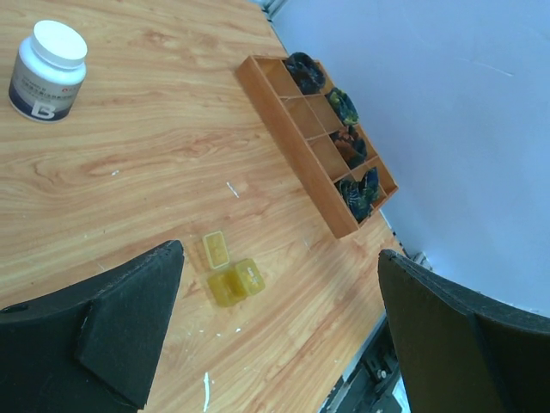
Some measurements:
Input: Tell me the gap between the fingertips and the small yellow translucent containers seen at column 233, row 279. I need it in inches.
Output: 9.6 inches
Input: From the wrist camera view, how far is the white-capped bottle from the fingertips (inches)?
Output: 10.7 inches
